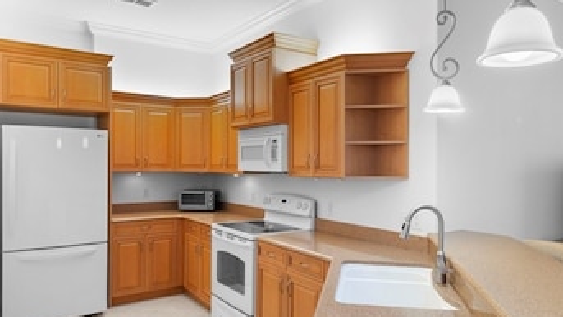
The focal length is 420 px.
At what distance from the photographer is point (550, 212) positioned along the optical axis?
3.73m

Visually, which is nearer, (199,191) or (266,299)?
(266,299)

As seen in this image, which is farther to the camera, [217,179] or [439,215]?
[217,179]

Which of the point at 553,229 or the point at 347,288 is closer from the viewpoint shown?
the point at 347,288

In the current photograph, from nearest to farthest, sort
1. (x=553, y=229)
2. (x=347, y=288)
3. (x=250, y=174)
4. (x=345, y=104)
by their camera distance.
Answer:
(x=347, y=288), (x=345, y=104), (x=553, y=229), (x=250, y=174)

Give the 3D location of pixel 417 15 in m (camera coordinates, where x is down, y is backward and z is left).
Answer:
(-0.98, -2.94, -0.94)

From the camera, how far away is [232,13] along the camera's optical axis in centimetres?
448

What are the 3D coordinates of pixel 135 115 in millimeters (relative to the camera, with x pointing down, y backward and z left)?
(-471, -4819, 1632)

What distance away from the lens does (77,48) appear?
4.84m

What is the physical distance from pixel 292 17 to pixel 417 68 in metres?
1.63

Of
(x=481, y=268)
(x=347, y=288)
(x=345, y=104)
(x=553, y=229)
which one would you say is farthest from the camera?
(x=553, y=229)

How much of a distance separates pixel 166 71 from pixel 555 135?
428 centimetres

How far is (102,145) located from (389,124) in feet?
8.89

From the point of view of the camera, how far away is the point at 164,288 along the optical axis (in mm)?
4665

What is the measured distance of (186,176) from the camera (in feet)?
18.2

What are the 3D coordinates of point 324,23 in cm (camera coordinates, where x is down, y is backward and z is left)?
(-117, -375, -38)

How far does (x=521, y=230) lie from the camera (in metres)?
3.44

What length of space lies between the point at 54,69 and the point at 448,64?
11.3ft

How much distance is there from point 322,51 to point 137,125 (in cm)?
232

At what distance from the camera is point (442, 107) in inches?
91.7

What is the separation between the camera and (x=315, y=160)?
326 centimetres

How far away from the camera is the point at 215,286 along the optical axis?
3940 mm

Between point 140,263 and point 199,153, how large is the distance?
1430 millimetres
